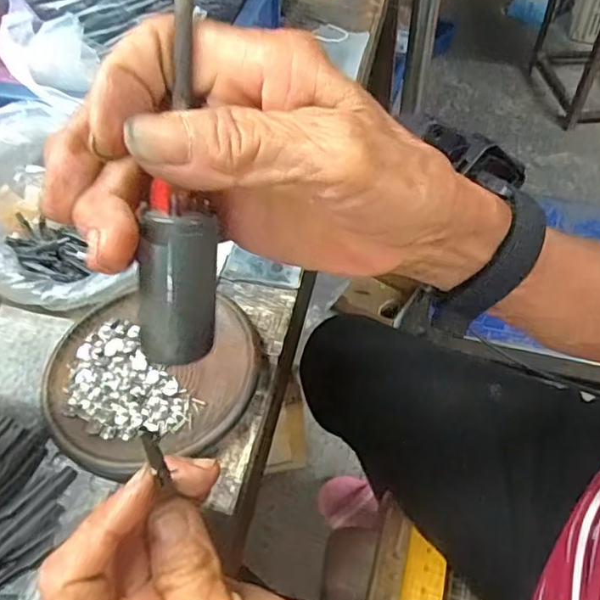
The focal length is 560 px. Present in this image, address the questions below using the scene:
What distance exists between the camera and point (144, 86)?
0.519 ft

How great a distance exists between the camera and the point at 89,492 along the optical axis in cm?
30.0

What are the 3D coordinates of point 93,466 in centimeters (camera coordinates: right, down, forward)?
(-10.0, 8.1, 29.7)

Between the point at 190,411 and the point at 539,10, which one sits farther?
the point at 539,10

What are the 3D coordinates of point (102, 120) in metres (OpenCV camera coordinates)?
(-0.052, -0.047, 0.150)

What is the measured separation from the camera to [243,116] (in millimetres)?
152

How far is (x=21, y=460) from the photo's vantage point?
12.07 inches

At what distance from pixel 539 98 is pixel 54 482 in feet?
5.328

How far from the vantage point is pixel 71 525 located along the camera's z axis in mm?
289

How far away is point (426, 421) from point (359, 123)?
1.165 ft

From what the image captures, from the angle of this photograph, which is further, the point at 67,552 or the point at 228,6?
the point at 228,6

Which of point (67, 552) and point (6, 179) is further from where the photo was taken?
point (6, 179)

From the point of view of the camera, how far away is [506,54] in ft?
6.681

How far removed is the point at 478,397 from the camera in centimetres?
44.8

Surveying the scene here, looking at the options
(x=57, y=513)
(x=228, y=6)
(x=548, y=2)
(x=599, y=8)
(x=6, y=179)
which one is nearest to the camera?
(x=57, y=513)

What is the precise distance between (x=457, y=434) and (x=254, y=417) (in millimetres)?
211

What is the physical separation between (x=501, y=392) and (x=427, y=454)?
3.12 inches

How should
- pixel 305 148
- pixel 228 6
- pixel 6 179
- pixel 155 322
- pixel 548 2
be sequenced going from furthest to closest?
pixel 548 2 → pixel 228 6 → pixel 6 179 → pixel 155 322 → pixel 305 148

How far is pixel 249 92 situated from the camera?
0.160 metres

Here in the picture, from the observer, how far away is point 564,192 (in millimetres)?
1324

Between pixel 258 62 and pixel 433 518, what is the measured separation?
407mm

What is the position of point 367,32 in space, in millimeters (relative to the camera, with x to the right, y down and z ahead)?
(71, -280, 563)

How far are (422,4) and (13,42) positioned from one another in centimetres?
55.9
